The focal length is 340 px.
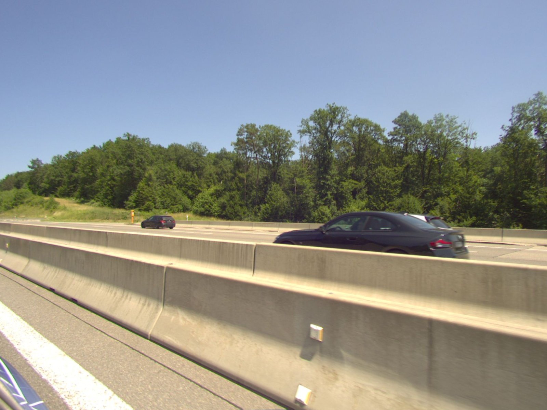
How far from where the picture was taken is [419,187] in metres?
61.0

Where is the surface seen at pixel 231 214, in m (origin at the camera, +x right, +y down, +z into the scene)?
(-8.43, 1.86, 69.56)

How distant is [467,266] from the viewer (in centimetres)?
360

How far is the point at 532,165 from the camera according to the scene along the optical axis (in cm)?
5066

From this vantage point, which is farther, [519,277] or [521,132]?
[521,132]

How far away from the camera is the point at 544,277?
3.15 metres

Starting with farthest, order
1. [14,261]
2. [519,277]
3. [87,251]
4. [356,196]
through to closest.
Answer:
[356,196], [87,251], [14,261], [519,277]

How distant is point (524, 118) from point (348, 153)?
2444 centimetres

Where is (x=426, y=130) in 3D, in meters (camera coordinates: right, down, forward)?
(24.88, -11.71, 54.83)

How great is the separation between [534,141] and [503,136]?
539 cm

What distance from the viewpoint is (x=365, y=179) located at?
60469 millimetres

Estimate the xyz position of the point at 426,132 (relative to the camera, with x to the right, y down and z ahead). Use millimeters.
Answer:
(26993, -12538, 59749)

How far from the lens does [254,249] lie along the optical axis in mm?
13906

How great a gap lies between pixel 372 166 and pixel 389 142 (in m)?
5.53

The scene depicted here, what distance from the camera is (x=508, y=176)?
175ft

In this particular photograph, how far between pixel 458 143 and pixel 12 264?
60272mm

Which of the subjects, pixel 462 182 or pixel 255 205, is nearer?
pixel 462 182

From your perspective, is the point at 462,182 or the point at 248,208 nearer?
the point at 462,182

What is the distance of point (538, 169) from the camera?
47.2 metres

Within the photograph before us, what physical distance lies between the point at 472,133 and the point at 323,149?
23.6 metres

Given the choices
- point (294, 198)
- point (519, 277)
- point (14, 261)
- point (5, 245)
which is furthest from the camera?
point (294, 198)

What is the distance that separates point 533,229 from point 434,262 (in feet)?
174

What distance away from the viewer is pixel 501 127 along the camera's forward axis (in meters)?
46.3
